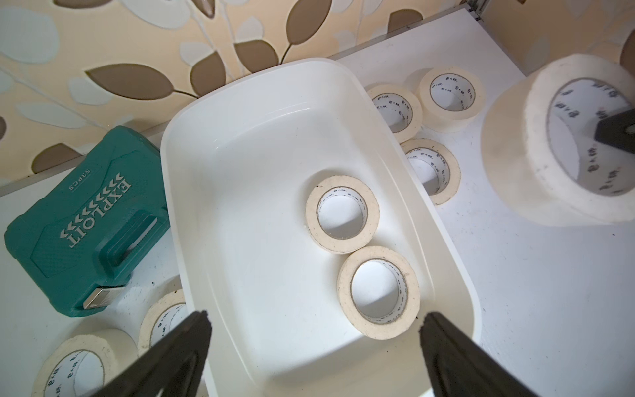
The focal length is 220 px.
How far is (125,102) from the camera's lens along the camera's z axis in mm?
407

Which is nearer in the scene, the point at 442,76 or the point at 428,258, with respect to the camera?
the point at 428,258

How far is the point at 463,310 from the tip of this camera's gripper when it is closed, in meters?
0.26

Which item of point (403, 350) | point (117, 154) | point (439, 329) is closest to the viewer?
point (439, 329)

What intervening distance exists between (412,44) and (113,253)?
66.8 cm

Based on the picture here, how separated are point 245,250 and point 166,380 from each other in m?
0.31

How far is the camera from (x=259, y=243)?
1.216ft

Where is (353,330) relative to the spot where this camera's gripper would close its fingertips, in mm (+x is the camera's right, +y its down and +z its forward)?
(55, 133, 232)

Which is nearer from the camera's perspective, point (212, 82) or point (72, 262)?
point (72, 262)

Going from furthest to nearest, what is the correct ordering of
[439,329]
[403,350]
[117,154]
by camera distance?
[117,154] → [403,350] → [439,329]

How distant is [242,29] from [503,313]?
60.4 centimetres

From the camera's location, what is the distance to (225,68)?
17.13 inches

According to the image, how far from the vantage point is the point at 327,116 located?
433 millimetres

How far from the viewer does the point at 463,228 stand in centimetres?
36.4

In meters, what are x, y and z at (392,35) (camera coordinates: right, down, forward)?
(0.175, -0.347, 0.507)

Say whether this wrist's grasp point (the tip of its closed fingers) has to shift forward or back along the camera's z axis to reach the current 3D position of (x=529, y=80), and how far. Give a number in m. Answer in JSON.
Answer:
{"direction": "forward", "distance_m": 0.067}

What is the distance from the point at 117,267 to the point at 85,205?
110 mm

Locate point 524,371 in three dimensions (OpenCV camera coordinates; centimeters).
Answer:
(28.8, 22.6, 30.6)

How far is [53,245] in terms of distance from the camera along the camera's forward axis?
13.14 inches

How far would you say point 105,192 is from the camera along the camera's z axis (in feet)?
1.17

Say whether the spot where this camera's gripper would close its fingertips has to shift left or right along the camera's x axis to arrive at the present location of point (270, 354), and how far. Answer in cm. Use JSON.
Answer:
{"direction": "left", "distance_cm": 6.8}

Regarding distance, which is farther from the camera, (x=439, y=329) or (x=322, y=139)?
(x=322, y=139)

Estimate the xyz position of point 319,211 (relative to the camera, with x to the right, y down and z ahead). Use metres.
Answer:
(0.005, 0.023, 0.379)

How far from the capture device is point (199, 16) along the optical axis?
354 millimetres

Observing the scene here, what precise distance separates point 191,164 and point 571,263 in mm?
632

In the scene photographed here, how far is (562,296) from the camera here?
330mm

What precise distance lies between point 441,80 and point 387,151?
0.701ft
